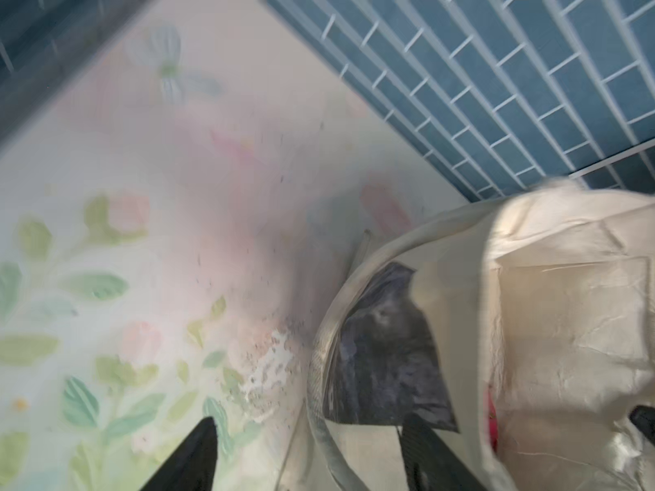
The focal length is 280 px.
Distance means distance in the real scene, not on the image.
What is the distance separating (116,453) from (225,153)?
1.123 feet

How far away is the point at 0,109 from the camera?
263mm

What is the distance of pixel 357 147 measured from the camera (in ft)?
1.767

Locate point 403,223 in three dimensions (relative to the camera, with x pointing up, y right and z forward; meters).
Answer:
(0.038, 0.148, 0.557)

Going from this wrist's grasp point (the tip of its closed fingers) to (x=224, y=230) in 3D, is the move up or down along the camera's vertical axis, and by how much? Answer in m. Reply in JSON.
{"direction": "up", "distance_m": 0.074}

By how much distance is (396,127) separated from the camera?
2.046 ft

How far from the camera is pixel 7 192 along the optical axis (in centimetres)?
24.7

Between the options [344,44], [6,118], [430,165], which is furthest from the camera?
[430,165]

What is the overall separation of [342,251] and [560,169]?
50.6cm

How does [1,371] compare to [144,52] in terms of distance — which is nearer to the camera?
[1,371]

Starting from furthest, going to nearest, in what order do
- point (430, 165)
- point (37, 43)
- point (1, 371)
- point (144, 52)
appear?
point (430, 165)
point (144, 52)
point (37, 43)
point (1, 371)

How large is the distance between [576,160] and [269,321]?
658mm

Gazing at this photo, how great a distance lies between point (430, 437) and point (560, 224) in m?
0.228

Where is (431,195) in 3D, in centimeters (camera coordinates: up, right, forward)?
(9.9, 22.6, 63.3)

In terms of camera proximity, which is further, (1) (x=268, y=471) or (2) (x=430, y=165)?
(2) (x=430, y=165)

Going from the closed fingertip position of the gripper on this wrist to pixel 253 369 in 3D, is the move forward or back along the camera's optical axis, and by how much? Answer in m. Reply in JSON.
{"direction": "forward", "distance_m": 0.234}

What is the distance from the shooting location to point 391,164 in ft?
1.909

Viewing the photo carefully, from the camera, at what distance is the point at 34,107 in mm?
279

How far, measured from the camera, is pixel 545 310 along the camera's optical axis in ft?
1.091

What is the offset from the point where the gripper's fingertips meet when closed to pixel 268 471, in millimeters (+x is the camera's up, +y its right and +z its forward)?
(-191, -63, 212)

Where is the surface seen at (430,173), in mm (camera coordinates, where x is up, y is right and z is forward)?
(148, 232, 654)

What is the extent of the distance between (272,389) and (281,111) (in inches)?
15.43

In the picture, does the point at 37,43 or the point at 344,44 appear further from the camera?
the point at 344,44

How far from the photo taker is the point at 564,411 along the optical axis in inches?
11.55

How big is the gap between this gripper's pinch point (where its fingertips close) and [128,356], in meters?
0.266

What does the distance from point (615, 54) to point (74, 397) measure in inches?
30.73

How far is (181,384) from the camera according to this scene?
27.9cm
